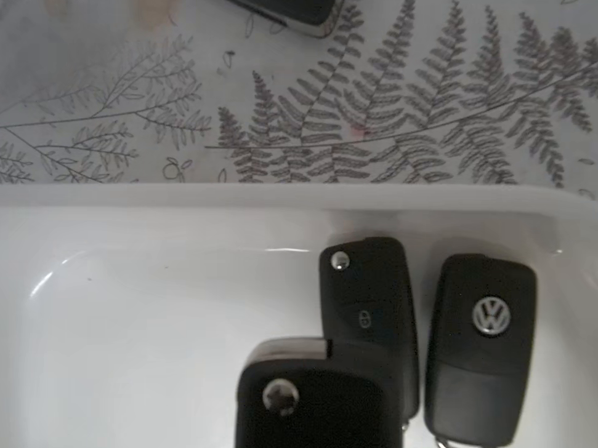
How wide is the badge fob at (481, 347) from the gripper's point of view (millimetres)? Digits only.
34
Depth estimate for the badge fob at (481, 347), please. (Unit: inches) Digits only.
5.6
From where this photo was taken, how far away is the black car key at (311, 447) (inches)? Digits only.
3.1
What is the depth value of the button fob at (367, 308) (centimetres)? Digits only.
15.0
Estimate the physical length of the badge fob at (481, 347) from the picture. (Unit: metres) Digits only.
0.062
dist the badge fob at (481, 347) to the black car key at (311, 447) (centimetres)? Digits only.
8.8
